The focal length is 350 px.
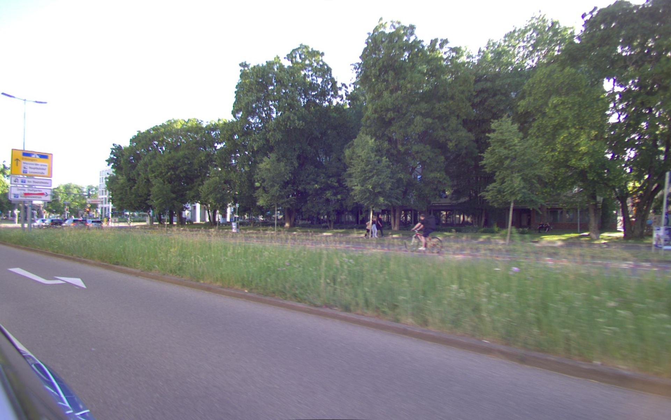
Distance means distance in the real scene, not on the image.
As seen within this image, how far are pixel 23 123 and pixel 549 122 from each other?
32.4m

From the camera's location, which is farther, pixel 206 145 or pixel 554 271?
pixel 206 145

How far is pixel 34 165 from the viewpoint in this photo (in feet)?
69.1

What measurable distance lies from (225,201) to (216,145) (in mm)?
12053

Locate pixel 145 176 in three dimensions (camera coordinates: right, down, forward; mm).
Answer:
(-25050, -4218, 47297)

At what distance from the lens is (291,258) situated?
7.90m

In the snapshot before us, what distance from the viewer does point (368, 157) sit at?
78.5 feet

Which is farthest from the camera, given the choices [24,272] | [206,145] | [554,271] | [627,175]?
[206,145]

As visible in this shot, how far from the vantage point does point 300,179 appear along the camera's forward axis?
36.0 metres

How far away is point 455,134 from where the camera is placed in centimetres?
2795

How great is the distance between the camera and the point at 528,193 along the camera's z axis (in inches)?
750

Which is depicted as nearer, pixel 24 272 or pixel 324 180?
pixel 24 272

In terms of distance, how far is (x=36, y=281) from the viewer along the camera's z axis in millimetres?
8198

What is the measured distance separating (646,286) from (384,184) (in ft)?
62.1

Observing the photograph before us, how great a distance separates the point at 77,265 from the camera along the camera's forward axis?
10615 mm

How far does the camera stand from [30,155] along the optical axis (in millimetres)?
20936

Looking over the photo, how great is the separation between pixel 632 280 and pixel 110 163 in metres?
62.0

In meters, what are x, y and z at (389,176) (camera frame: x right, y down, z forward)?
(4.01, -2.08, 23.53)

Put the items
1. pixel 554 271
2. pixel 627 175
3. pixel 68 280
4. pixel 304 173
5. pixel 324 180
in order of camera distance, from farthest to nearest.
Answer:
pixel 324 180 > pixel 304 173 > pixel 627 175 > pixel 68 280 > pixel 554 271

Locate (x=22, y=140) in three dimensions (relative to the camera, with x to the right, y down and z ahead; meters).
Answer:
(-19.32, -4.13, 21.85)

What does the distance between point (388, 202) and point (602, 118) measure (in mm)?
13252

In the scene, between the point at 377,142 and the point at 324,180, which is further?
the point at 324,180

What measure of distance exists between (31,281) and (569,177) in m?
24.7
